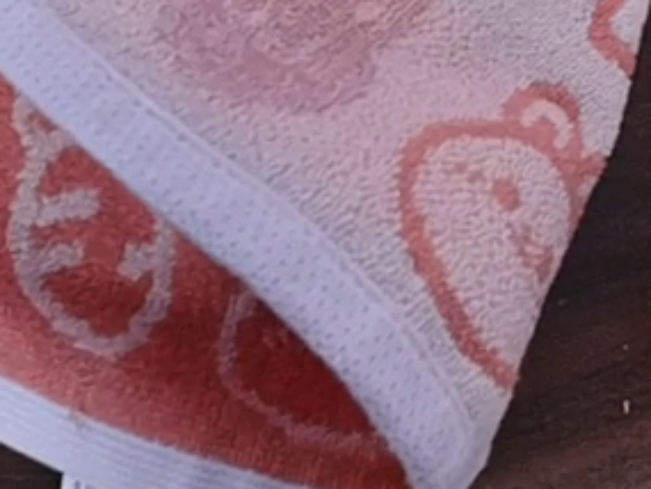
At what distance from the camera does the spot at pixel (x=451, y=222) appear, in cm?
11.8

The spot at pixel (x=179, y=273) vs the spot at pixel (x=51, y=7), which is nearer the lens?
spot at pixel (x=51, y=7)

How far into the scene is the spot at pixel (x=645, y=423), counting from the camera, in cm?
16.0

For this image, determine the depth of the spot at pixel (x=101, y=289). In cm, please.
14.3

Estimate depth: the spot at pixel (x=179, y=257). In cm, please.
14.4

